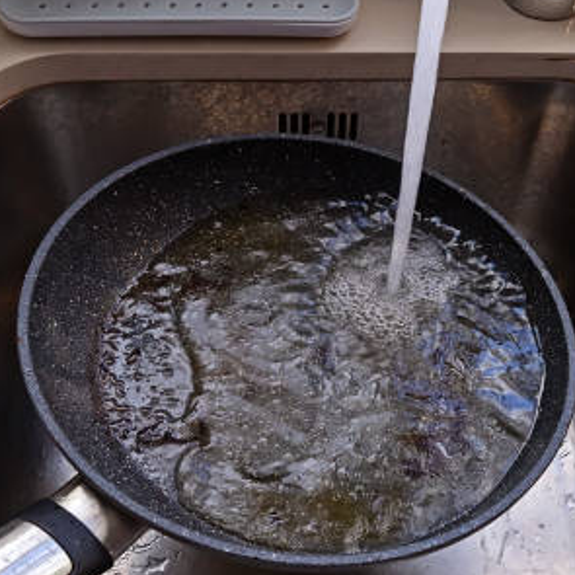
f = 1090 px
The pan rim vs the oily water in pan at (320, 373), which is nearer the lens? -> The pan rim.
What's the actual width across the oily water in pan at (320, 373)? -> About 24.4 centimetres.
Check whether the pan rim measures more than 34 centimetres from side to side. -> No.
